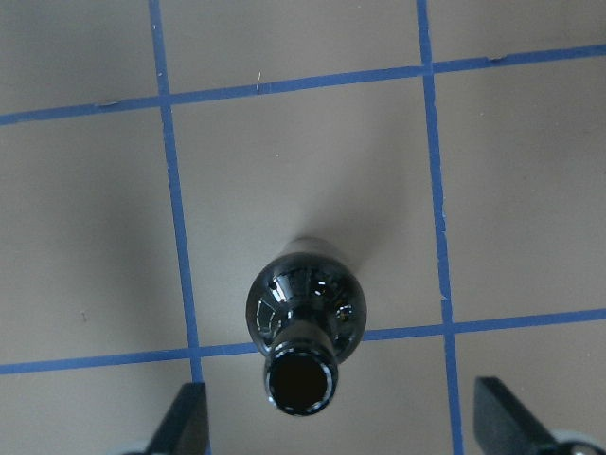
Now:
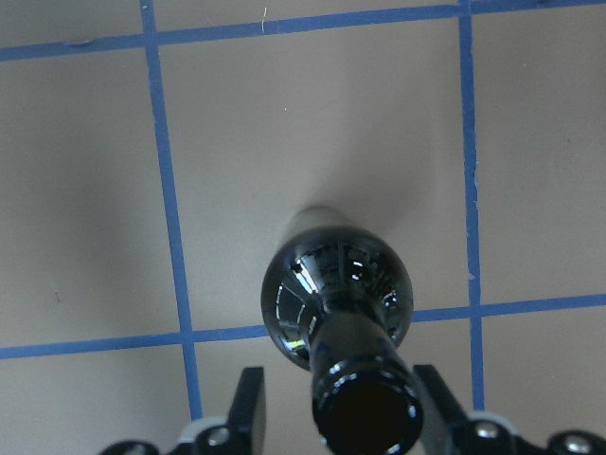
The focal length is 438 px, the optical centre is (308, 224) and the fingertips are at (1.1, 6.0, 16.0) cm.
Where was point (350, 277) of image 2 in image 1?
[314, 292]
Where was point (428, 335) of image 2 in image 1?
[407, 349]
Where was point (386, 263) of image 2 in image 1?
[345, 283]
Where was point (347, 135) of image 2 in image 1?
[331, 176]
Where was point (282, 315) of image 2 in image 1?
[261, 324]
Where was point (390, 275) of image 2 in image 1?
[347, 293]
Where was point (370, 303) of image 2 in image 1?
[326, 313]
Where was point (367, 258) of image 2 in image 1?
[330, 279]
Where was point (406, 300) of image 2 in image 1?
[360, 312]
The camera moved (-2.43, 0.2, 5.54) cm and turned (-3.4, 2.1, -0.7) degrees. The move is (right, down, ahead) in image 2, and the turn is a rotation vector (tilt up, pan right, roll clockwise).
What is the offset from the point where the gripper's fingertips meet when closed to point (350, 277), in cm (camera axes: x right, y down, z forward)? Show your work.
Same point in image 1: (314, 292)
Lens distortion: small
Without the rotation = (314, 292) rotated by (3.4, -2.1, 0.7) degrees = (297, 266)
Shift in x = 297 - 350 = -53 px
Pixels from centre = 297 - 308 = -11 px
Depth = (focal length * move right - pixels from centre * move ahead) / shift = (438 * (-2.43) - (-11) * 5.54) / (-53) = (-1064.34 - (-60.94)) / (-53) = -1003.4 / (-53) = 18.9 cm
Right of the camera = (x - centre x) * depth / focal length = (350 - 308) * 18.9 / 438 = 1.8 cm
Down from the camera = (y - centre y) * depth / focal length = (277 - 224) * 18.9 / 438 = 2.3 cm
Offset = (right, down, depth) - fingertips = (1.8, 2.3, 18.9) - (1.1, 6.0, 16.0) = (0.7, -3.7, 2.9) cm
Would closing now pinch that exact spot? no
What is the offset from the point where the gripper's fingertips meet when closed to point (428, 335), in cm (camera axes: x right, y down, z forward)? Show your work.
Same point in image 1: (407, 349)
Lens distortion: small
Without the rotation = (407, 349) rotated by (3.4, -2.1, 0.7) degrees = (388, 322)
Shift in x = 388 - 428 = -40 px
Pixels from centre = 388 - 308 = 80 px
Depth = (focal length * move right - pixels from centre * move ahead) / shift = (438 * (-2.43) - 80 * 5.54) / (-40) = (-1064.34 - 443.2) / (-40) = -1507.54 / (-40) = 37.7 cm
Right of the camera = (x - centre x) * depth / focal length = (428 - 308) * 37.7 / 438 = 10.3 cm
Down from the camera = (y - centre y) * depth / focal length = (335 - 224) * 37.7 / 438 = 9.6 cm
Offset = (right, down, depth) - fingertips = (10.3, 9.6, 37.7) - (1.1, 6.0, 16.0) = (9.2, 3.6, 21.7) cm
Would closing now pinch that exact spot? no
